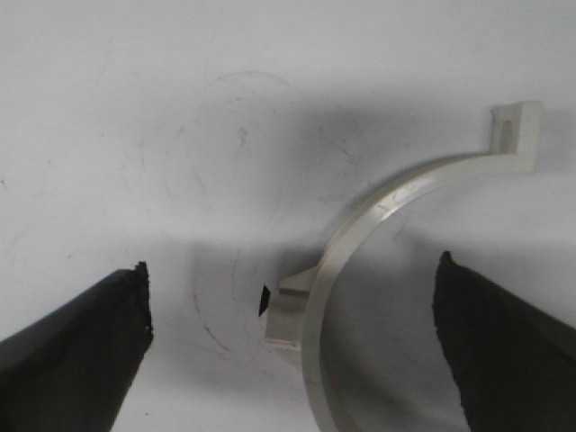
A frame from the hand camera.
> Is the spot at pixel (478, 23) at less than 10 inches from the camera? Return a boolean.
true
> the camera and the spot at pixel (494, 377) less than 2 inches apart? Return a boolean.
false
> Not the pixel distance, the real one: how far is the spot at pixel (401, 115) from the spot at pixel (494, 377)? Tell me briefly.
Looks like 3.5 inches.
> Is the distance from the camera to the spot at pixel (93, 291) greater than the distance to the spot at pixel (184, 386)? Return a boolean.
false
